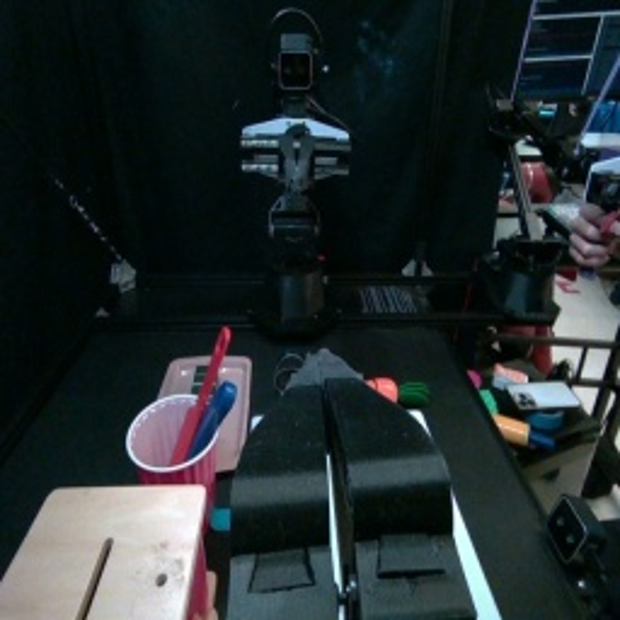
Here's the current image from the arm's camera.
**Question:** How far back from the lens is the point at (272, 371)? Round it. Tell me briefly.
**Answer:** 26 in or so.

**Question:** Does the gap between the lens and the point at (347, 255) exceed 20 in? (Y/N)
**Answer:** Y

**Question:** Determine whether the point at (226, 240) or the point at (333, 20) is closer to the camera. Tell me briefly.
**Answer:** The point at (333, 20), it seems.

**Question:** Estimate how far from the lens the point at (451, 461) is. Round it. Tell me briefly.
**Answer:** Roughly 20 in from the viewpoint.

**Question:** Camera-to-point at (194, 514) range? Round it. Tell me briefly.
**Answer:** 13 in or so.

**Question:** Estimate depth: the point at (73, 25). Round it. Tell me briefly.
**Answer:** Looks like 28 in.

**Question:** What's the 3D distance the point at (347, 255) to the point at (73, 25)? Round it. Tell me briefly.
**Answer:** It comes to 26 in.

